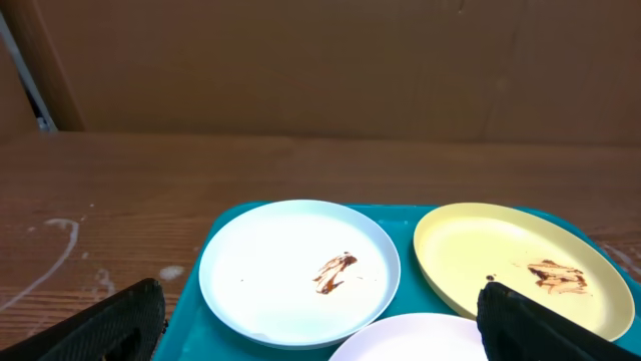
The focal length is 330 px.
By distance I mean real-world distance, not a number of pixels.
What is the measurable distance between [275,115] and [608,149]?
0.63 m

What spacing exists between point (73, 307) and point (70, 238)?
0.11 meters

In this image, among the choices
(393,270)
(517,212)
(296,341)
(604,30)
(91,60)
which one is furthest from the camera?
(91,60)

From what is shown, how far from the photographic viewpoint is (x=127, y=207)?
415 millimetres

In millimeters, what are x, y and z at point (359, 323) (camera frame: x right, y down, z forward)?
(31, 116, 266)

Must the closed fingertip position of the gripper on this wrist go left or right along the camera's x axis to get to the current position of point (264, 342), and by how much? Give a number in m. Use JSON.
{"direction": "left", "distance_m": 0.040}

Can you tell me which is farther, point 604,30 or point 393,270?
point 604,30

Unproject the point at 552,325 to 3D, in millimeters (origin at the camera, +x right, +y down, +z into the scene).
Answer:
(49, 30, 68)

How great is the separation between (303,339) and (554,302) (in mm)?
230

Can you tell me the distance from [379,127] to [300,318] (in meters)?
0.42

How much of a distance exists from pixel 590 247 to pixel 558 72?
0.36m

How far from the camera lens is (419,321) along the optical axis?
9.95 inches

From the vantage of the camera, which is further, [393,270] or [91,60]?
[91,60]

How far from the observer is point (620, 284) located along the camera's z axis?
295 mm

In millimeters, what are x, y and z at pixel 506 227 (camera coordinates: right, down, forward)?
(216, 53, 378)

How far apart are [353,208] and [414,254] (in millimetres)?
95

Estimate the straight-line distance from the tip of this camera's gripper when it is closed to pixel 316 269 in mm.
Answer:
232

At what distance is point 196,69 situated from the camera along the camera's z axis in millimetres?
584

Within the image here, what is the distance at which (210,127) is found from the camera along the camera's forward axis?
0.64m

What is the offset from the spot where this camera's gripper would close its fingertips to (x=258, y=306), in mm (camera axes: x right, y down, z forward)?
(-53, 75, 187)

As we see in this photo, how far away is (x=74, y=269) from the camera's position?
1.054 feet

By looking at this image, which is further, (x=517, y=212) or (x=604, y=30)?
(x=604, y=30)

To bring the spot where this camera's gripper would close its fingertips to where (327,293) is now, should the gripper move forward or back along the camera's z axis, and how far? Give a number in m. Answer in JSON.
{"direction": "forward", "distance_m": 0.201}

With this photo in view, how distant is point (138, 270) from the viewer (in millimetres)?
323

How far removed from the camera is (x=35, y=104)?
64.0cm

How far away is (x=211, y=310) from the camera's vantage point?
0.835 ft

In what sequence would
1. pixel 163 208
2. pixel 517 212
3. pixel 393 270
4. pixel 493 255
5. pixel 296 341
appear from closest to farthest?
pixel 296 341 → pixel 393 270 → pixel 493 255 → pixel 517 212 → pixel 163 208
